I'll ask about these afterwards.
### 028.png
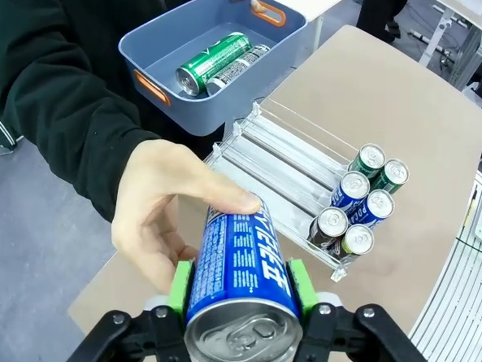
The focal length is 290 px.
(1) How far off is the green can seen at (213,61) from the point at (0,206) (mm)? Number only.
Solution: 2056
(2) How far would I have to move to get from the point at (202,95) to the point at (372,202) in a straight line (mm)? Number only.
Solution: 327
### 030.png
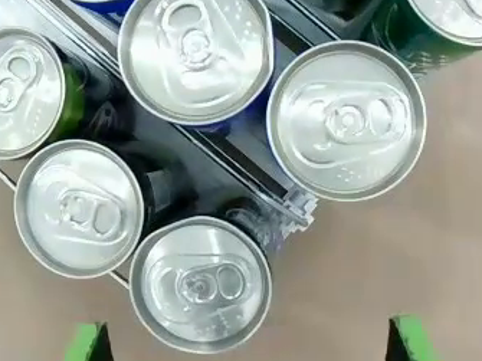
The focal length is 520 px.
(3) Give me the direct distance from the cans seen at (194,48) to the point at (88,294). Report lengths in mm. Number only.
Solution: 212
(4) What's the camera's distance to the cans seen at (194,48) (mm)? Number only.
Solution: 164
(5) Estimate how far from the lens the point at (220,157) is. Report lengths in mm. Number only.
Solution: 299
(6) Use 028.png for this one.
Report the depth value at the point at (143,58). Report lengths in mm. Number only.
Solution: 442
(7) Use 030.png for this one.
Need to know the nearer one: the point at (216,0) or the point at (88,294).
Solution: point at (216,0)
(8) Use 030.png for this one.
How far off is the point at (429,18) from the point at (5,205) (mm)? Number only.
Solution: 281
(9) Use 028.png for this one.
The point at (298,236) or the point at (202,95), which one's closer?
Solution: point at (202,95)
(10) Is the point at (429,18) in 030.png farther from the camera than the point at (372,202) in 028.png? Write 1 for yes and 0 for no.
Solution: 0
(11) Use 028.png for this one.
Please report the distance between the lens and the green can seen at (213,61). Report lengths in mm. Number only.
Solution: 419
